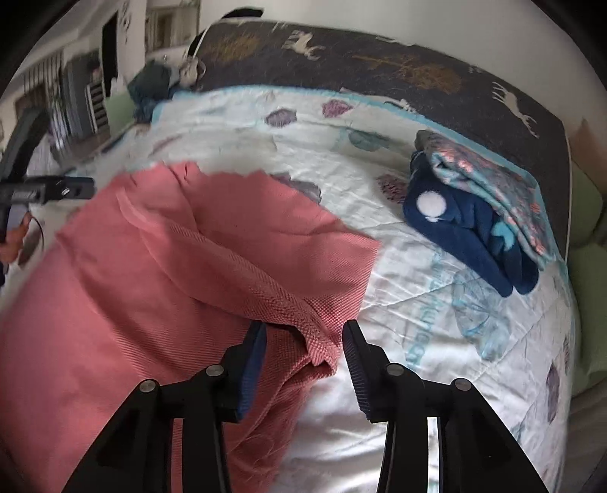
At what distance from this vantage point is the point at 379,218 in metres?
0.257

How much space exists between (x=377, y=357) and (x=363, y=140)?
59.8cm

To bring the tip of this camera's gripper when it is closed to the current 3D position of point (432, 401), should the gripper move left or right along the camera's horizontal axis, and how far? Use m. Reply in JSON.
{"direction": "right", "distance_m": 0.043}

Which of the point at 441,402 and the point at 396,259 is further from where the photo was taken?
the point at 396,259

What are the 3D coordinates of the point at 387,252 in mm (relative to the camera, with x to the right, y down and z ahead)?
(82, -15, 222)

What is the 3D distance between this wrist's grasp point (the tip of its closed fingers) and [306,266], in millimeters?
70

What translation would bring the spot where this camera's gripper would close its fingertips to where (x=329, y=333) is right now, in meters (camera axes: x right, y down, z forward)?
(0.014, 0.005, 0.014)

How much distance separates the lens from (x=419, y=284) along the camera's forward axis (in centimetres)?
20.2

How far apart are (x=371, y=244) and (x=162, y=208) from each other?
0.225 meters

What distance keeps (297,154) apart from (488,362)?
14.90 inches

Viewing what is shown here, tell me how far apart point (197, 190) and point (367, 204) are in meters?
0.207

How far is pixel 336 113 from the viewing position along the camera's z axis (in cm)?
57.1

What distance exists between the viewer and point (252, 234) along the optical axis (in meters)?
0.211

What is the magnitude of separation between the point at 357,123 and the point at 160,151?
0.517 metres

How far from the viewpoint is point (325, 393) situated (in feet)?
0.433

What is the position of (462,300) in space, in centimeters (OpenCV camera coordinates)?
(15.8, 3.3, 19.5)

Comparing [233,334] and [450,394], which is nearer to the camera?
[450,394]

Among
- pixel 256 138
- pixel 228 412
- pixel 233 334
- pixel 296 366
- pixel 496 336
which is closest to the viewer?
pixel 228 412

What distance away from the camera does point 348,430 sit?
0.118 m

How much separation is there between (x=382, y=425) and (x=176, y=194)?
0.308 m

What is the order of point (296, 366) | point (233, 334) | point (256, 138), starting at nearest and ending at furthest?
point (296, 366)
point (233, 334)
point (256, 138)

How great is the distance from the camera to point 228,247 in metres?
0.198

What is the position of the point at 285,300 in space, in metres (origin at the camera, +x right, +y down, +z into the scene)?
(-0.012, 0.020, 0.141)

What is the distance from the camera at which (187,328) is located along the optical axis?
0.477 ft

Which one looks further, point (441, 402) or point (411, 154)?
point (411, 154)

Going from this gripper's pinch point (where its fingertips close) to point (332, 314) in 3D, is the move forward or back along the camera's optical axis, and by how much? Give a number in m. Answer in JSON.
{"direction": "forward", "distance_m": 0.022}

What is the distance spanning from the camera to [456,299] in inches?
7.71
